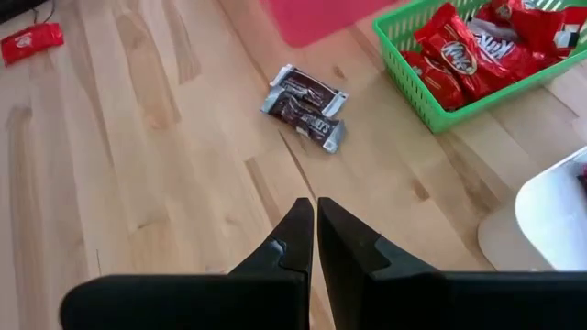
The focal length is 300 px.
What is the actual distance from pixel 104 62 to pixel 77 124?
90 millimetres

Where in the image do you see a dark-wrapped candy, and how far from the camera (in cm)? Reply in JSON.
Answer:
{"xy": [303, 105], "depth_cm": 29.1}

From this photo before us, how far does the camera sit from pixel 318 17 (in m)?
0.34

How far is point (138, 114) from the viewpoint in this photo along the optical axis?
340 mm

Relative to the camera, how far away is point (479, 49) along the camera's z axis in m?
0.24

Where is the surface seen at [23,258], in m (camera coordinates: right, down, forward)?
(-0.270, 0.095, 0.297)

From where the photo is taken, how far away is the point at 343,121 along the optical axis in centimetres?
27.9

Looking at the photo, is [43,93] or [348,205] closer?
[348,205]

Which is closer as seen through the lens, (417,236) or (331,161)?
(417,236)

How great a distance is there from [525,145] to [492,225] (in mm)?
97

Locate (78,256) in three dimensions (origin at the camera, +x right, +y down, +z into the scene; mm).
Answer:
(-208, 90, 287)

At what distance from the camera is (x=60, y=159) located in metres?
0.34

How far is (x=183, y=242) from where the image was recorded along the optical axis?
0.27 metres

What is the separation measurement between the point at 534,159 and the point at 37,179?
49.5 cm

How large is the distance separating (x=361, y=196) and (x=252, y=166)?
0.348ft

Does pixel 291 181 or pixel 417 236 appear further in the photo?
pixel 291 181

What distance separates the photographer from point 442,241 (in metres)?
0.23

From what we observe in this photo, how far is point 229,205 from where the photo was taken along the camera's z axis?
279 mm
